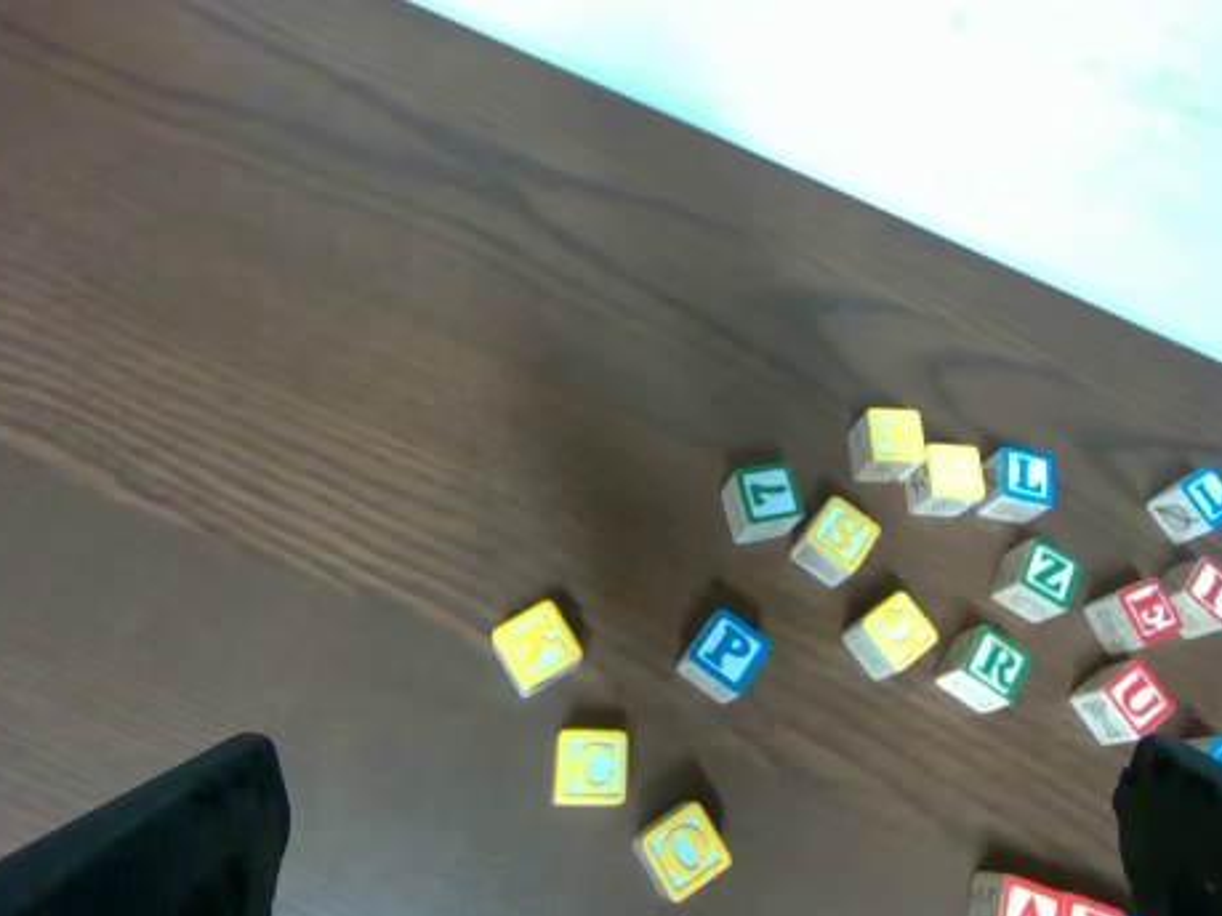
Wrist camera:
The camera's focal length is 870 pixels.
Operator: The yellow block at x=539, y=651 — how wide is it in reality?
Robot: 3.2 cm
